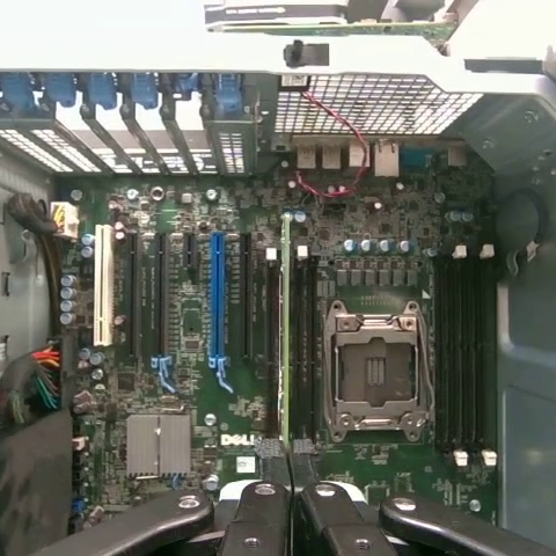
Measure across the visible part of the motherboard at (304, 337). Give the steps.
Real size: about 30.5 cm
Opposite edges: (79, 341), (491, 334)
Apparent size = sqrt((491 - 79)^2 + (341 - 334)^2) = 412 px
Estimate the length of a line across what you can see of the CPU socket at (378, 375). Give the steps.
Real size: about 8.3 cm
Opposite edges: (378, 315), (378, 430)
Apparent size = 430 - 315 = 115 px
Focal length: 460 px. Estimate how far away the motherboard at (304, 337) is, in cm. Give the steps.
Depth = focal length * real size / apparent size = 460 * 30.5 / 412 = 34.1 cm
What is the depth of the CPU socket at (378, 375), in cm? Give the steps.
Depth = focal length * real size / apparent size = 460 * 8.3 / 115 = 33.2 cm
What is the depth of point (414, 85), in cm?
23.5
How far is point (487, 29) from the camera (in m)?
0.266
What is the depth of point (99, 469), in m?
0.330
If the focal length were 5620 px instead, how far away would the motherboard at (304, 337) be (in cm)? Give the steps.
Depth = focal length * real size / apparent size = 5620 * 30.5 / 412 = 416.0 cm
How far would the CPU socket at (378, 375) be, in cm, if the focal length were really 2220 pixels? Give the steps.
Depth = focal length * real size / apparent size = 2220 * 8.3 / 115 = 160.2 cm
